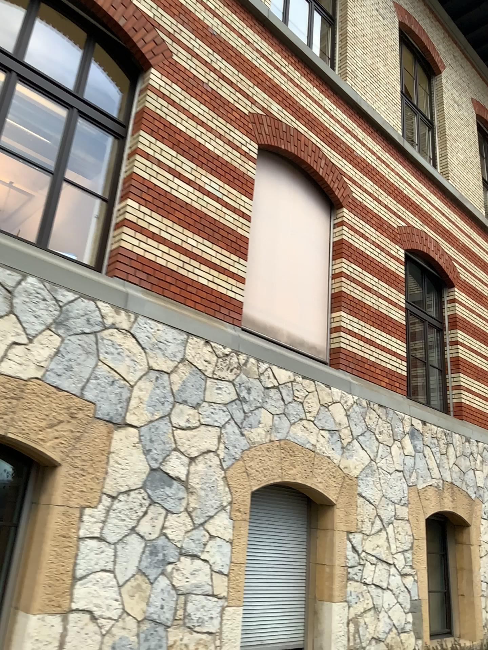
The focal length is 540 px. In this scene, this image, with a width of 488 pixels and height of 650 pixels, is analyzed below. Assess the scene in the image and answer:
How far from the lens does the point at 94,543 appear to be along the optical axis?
3.93 m

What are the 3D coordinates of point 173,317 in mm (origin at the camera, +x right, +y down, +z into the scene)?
(-638, -7, 4914)

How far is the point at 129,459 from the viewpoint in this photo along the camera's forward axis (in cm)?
427

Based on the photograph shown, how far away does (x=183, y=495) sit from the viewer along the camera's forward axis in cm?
455

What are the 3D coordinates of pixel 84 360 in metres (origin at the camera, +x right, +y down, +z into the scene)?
(-1.23, 0.33, 4.18)

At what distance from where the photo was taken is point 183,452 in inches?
183

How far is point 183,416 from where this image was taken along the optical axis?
15.5 ft

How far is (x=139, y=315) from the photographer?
464 centimetres

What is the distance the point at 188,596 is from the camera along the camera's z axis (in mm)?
4383

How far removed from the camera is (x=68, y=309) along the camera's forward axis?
13.7ft

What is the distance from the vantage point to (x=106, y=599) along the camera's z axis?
12.8 feet

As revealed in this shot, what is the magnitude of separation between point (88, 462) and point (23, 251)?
167cm

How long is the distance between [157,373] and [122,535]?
131 centimetres

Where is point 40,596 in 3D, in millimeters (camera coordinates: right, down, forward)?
(-1348, 1858, 3600)
